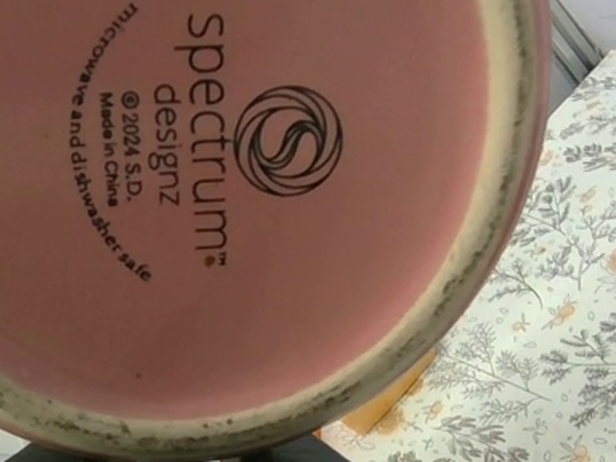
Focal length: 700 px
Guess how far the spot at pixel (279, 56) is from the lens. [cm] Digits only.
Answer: 8.3
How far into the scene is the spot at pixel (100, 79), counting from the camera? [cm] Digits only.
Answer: 7.9
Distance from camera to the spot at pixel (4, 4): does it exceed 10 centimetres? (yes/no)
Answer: no
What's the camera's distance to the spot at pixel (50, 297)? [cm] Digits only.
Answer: 8.0
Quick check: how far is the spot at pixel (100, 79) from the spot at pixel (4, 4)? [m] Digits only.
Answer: 0.013
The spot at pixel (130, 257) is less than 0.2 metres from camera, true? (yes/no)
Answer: yes
